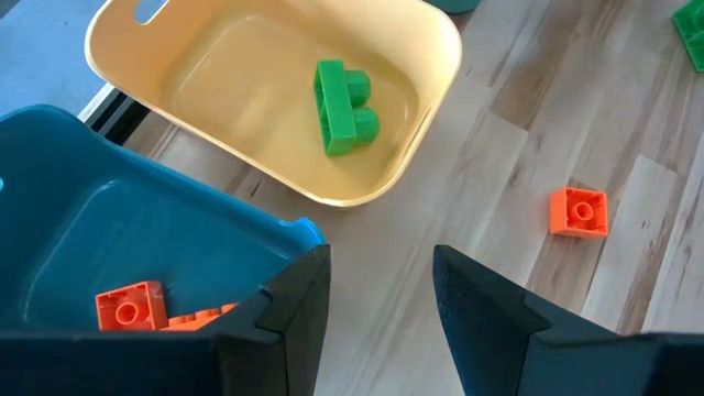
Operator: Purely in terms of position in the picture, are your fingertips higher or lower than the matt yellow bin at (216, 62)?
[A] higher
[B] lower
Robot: [B]
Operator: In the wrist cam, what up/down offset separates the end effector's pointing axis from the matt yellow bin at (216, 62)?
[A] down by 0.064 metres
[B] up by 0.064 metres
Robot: [B]
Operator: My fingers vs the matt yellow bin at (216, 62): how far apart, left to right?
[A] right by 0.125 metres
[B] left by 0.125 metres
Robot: [B]
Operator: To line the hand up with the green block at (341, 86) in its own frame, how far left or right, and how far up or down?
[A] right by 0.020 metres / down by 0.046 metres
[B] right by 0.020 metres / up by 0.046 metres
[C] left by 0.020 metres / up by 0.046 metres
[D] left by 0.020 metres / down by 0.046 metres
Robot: [C]
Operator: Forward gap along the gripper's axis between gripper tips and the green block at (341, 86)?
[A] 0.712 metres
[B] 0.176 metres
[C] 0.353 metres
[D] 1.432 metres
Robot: [B]
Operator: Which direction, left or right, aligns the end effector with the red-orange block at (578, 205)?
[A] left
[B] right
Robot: [B]
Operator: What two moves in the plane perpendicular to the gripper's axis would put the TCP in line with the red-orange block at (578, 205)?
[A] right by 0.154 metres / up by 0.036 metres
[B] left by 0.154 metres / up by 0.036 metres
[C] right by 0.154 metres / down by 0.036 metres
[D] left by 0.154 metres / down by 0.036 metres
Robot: [C]
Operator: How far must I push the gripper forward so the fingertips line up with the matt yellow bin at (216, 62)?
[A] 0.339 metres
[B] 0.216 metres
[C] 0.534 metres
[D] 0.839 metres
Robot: [B]
